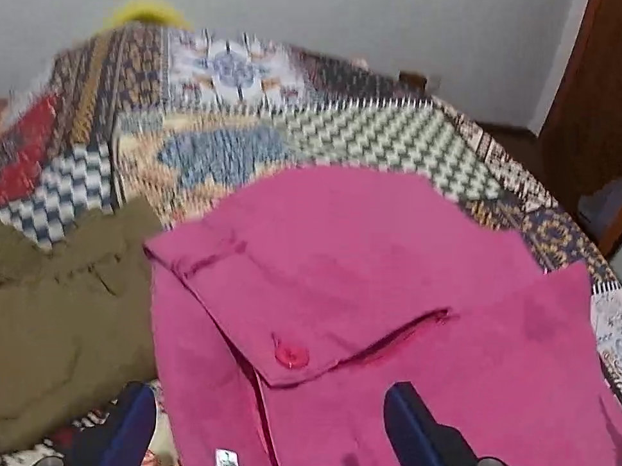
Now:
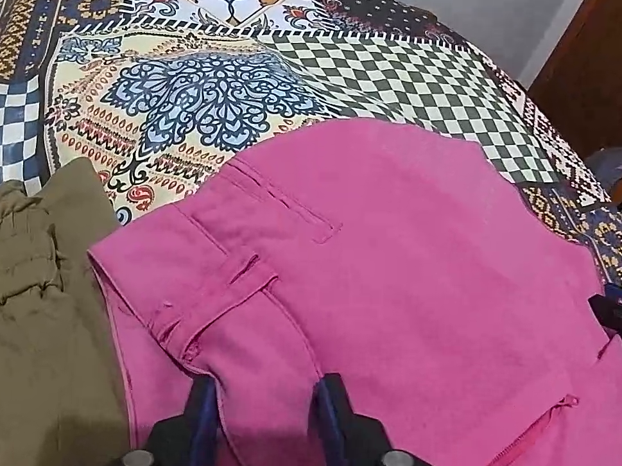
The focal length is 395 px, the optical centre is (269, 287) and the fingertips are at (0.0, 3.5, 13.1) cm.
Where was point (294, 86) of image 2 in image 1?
[273, 146]
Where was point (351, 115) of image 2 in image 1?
[311, 162]
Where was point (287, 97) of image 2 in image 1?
[268, 154]
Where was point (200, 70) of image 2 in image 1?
[214, 139]
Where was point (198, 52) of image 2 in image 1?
[214, 127]
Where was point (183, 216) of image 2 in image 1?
[200, 223]
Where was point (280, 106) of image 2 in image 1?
[263, 160]
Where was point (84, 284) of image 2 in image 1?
[142, 258]
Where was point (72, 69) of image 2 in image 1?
[130, 139]
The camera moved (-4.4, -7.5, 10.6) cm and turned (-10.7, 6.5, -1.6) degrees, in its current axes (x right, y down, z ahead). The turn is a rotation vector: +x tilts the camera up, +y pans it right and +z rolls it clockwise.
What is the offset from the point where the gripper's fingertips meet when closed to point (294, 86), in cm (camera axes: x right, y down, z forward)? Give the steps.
Match in image 1: (273, 146)
Lens distortion: noticeable, but triangulation still works here
With the camera's turn undone = (273, 146) rotated by (10.7, -6.5, 1.6) degrees = (232, 54)
Disparity in x = 232 - 294 = -62 px
Pixels from centre = 232 - 269 = -37 px
Depth = (focal length × move right - pixels from centre × move ahead) / disparity = (395 × (-4.4) - (-37) × 10.6) / (-62) = (-1738 - (-392.2)) / (-62) = -1345.8 / (-62) = 21.7 cm
Right of the camera ≈ 1.5 cm
Down from the camera ≈ -12.1 cm
From the fingertips = (right, down, depth) - fingertips = (1.5, -12.1, 21.7) - (0.0, 3.5, 13.1) = (1.5, -15.6, 8.6) cm
Between the fingers? no
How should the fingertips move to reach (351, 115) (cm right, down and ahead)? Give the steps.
Match in image 1: (311, 162)
Lens distortion: noticeable, but triangulation still works here
With the camera's turn undone = (311, 162) rotated by (10.7, -6.5, 1.6) degrees = (272, 76)
Disparity in x = 272 - 351 = -79 px
Pixels from centre = 272 - 269 = 3 px
Depth = (focal length × move right - pixels from centre × move ahead) / disparity = (395 × (-4.4) - 3 × 10.6) / (-79) = (-1738 - 31.8) / (-79) = -1769.8 / (-79) = 22.4 cm
Right of the camera ≈ 5.1 cm
Down from the camera ≈ -10.6 cm
From the fingertips = (right, down, depth) - fingertips = (5.1, -10.6, 22.4) - (0.0, 3.5, 13.1) = (5.1, -14.1, 9.3) cm
Between the fingers? no
